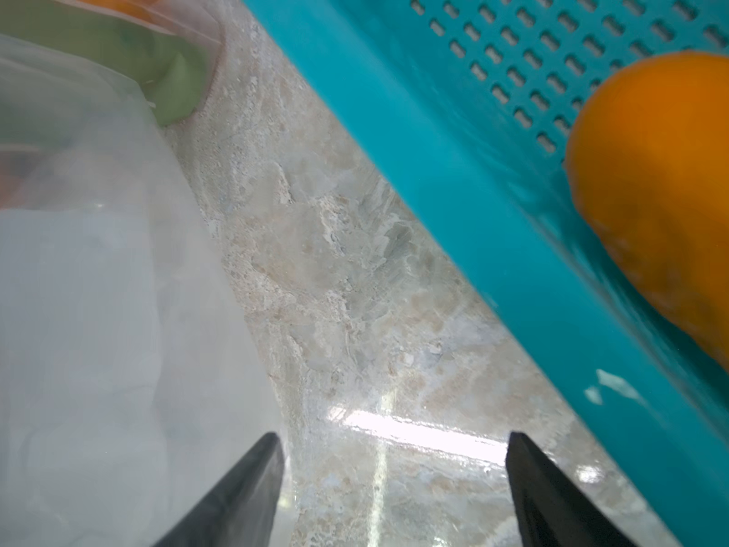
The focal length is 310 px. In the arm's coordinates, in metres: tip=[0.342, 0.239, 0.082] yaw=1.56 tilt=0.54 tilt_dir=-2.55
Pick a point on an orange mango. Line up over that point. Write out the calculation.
Orange mango: pixel (715, 213)
Going straight down, the gripper lands at: (445, 372)
Gap right in the image: about 0.073 m
Gap up in the image: about 0.064 m
Image right, in the arm's axes = (cos(yaw), sin(yaw)) = (cos(1.56), sin(1.56)) = (0.011, 1.000)
Image up, in the arm's axes = (-sin(yaw), cos(yaw)) = (-1.000, 0.011)
Move = gap right * image right + gap up * image up = 0.073 * (0.011, 1.000) + 0.064 * (-1.000, 0.011) = (-0.063, 0.074) m
Target = tip + move = (0.342, 0.239) + (-0.063, 0.074) = (0.279, 0.313) m
Distance to move = sqrt((-0.063)^2 + 0.074^2) = 0.097 m
Lined up before the move (within 0.02 m)? 0.097 >= 0.02, so no
